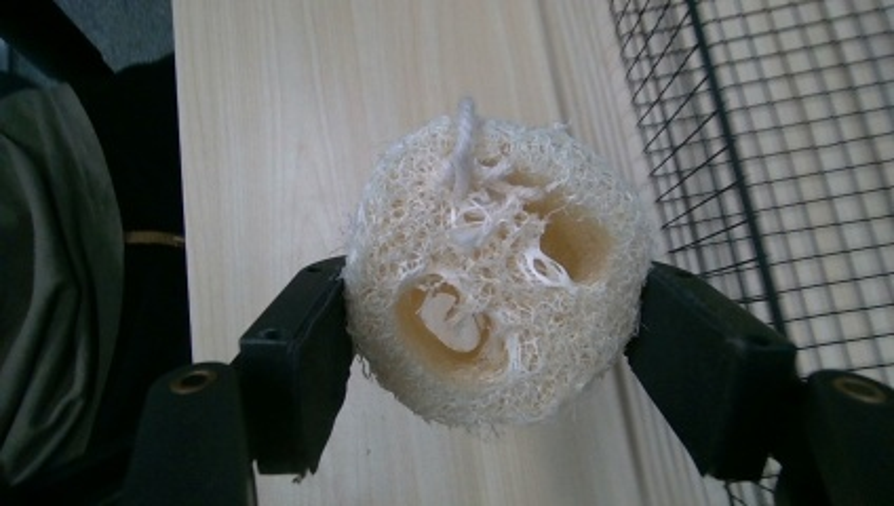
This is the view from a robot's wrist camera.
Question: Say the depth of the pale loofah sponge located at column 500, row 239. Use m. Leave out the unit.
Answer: 0.071

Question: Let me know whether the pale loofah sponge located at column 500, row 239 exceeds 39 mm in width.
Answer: yes

